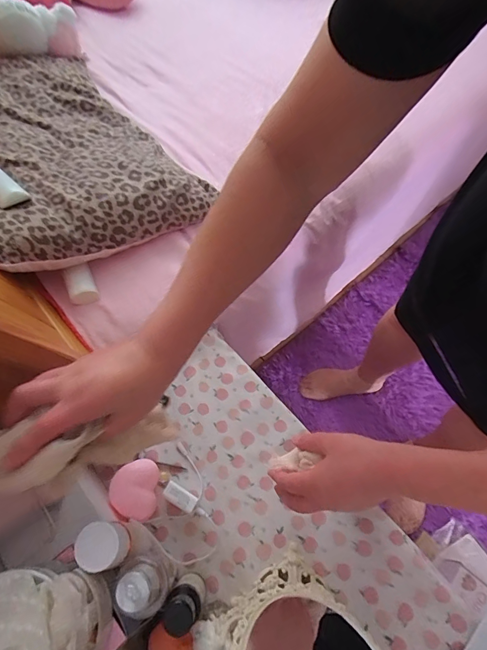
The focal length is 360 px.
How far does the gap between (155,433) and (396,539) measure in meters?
0.367

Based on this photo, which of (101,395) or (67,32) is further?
(67,32)

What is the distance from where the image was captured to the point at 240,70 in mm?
957

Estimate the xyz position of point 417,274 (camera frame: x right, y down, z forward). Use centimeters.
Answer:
(30.2, -8.5, 65.7)

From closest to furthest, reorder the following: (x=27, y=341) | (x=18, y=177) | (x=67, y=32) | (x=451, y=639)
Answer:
(x=27, y=341), (x=451, y=639), (x=18, y=177), (x=67, y=32)

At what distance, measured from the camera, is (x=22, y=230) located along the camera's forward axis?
498 millimetres

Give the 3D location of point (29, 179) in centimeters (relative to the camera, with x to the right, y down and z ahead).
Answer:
(-34.1, -23.0, 56.0)

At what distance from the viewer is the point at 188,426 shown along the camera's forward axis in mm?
547

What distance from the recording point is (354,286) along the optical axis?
1.258 m

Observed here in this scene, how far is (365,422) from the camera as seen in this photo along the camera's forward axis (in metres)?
1.032

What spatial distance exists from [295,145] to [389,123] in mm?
71

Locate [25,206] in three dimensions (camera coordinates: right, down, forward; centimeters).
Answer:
(-32.6, -17.6, 52.4)

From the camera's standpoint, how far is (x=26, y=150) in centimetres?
60.5

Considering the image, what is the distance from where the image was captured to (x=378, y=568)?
0.474 m

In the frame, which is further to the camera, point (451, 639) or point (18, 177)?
point (18, 177)

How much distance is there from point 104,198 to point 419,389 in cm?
98.0

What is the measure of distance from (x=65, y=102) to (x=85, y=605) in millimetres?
859

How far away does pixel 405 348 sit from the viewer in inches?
32.29

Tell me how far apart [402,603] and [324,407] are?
61.1 cm

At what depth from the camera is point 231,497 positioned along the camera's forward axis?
1.650 feet

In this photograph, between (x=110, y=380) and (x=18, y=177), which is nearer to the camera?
(x=110, y=380)

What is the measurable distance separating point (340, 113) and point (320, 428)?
876 mm

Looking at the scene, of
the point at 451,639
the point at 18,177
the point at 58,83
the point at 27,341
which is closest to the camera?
the point at 27,341
